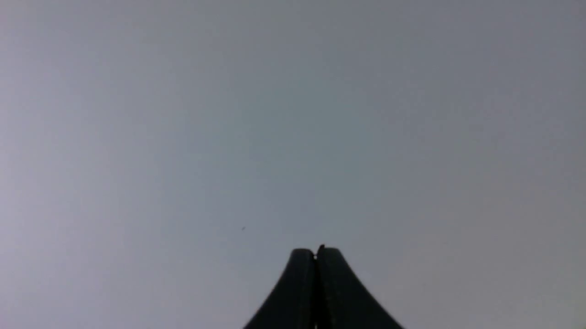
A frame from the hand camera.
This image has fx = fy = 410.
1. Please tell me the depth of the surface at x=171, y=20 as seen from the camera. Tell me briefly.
Looks like 498 mm.
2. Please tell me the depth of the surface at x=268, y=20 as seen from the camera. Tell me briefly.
Looks like 496 mm.
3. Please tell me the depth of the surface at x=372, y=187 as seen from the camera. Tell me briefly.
Looks like 524 mm.
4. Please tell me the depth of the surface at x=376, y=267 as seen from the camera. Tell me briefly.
Looks like 541 mm.
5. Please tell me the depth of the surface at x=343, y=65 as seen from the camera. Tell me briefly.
Looks like 504 mm.
